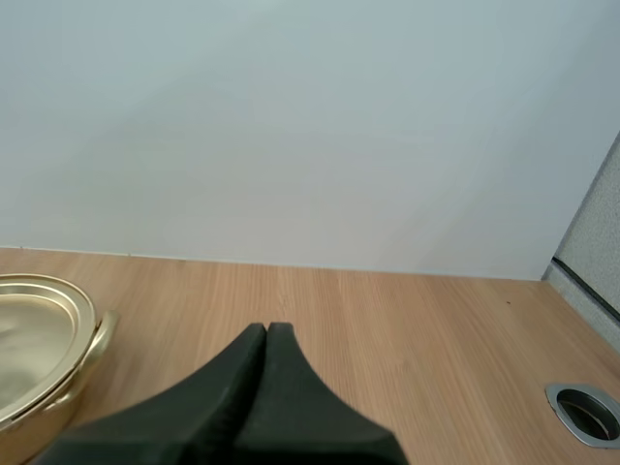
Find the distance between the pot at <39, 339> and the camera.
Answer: 29.0 cm
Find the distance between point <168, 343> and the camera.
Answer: 39.1 cm
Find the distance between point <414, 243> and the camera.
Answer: 52.7 cm
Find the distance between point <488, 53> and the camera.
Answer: 40.2 cm
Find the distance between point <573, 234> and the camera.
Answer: 52.6 cm
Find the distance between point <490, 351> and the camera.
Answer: 43.5 cm
